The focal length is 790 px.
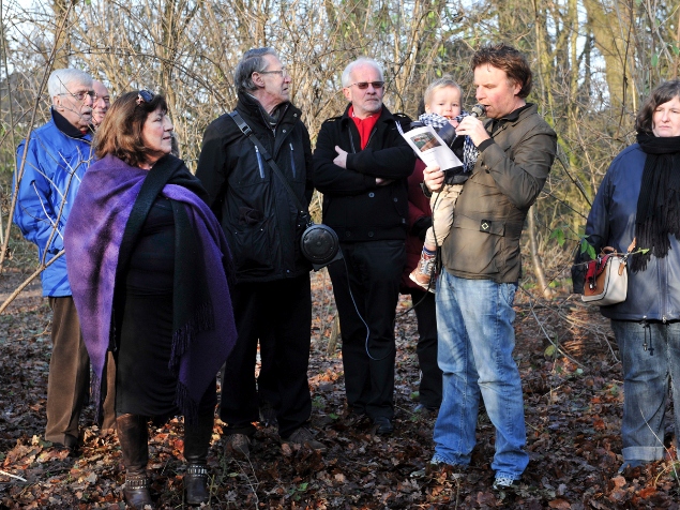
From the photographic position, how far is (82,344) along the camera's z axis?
4960 millimetres

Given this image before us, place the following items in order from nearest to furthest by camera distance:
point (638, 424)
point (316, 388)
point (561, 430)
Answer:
point (638, 424)
point (561, 430)
point (316, 388)

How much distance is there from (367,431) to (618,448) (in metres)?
1.63

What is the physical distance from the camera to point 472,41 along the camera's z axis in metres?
8.99

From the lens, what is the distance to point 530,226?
9981 millimetres

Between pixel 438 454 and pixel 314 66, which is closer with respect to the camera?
pixel 438 454

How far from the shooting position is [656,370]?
445 cm

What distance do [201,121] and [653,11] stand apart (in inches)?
167

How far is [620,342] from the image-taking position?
4599mm

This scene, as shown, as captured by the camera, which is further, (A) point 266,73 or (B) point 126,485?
(A) point 266,73

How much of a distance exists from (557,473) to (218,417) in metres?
2.29

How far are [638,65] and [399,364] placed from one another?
350 cm

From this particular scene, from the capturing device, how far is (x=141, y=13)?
771 cm

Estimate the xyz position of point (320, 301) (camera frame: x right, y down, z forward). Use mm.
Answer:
(-286, 692, 11809)

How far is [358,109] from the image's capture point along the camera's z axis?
5.54 metres

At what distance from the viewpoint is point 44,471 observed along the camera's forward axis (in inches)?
179

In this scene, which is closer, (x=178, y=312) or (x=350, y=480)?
(x=178, y=312)

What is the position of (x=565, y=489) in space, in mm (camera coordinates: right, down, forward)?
(1223, 1267, 4287)

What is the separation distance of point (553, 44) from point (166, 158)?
8.34 meters

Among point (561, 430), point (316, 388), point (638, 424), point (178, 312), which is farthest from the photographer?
point (316, 388)

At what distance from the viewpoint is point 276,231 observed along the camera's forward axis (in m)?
4.75

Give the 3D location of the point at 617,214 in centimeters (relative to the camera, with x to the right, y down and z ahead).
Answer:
(159, -23, 454)

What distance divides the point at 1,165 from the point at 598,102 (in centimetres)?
748
